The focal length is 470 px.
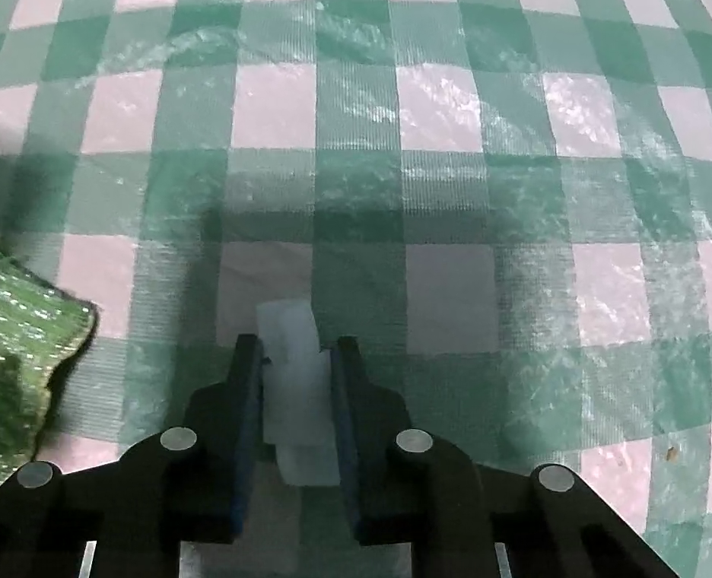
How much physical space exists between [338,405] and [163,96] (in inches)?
5.13

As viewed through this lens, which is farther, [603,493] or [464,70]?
[464,70]

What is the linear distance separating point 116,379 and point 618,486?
17.0cm

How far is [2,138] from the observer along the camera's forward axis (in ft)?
0.479

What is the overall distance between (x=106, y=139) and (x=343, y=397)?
13.1 cm

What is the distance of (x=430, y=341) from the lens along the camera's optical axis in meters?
0.144

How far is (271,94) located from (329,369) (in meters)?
0.100

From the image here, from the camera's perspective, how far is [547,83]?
6.38 inches

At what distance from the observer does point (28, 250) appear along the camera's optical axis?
140 millimetres

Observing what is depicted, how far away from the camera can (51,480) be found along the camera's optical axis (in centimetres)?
5.9

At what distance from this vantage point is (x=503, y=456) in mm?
137

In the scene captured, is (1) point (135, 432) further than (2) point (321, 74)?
No

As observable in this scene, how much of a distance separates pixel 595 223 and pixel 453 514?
0.422ft

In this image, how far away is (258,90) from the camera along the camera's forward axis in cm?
15.7

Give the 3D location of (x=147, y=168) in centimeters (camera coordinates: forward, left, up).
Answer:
(15.0, 7.3, 4.2)

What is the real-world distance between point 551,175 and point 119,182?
156mm

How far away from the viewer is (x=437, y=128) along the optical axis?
0.520 ft

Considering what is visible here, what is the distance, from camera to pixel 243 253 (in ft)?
0.482

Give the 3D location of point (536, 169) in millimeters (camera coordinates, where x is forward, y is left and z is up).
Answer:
(157, -66, 41)

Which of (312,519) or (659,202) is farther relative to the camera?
(659,202)

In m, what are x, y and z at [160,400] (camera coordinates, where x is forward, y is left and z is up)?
(0.134, 0.059, -0.036)
